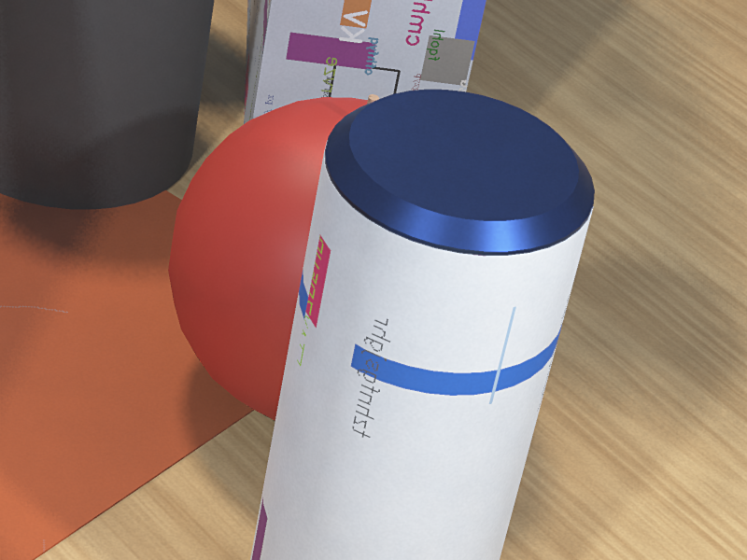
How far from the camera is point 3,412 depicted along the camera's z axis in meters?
0.576

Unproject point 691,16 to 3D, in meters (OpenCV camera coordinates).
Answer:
(0.107, -0.089, 0.796)

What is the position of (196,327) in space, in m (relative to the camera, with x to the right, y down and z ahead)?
(-0.042, 0.011, 0.561)

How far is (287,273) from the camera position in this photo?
54.1 cm

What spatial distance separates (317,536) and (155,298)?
152mm

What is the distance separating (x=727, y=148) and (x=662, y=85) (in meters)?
0.037

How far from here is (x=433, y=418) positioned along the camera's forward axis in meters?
0.460

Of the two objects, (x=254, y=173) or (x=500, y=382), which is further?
(x=254, y=173)

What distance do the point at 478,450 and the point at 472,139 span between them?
0.062 meters

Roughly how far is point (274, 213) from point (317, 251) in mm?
88

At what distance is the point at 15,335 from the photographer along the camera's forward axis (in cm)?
60.1

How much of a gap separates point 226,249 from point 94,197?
0.356ft

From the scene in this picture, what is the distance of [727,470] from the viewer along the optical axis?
605mm

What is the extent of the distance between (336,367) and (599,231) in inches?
9.26

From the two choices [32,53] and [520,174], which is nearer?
[520,174]

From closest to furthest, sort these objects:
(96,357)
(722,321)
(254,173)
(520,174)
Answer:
(520,174) → (254,173) → (96,357) → (722,321)

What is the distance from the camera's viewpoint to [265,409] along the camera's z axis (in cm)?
56.6

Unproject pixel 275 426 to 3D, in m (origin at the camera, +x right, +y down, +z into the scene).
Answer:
(-0.020, 0.031, 0.494)

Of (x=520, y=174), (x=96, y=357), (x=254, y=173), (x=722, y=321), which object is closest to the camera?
(x=520, y=174)

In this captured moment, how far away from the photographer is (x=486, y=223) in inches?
17.22

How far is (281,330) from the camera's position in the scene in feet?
1.786

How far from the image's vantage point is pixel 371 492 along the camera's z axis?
47.3cm
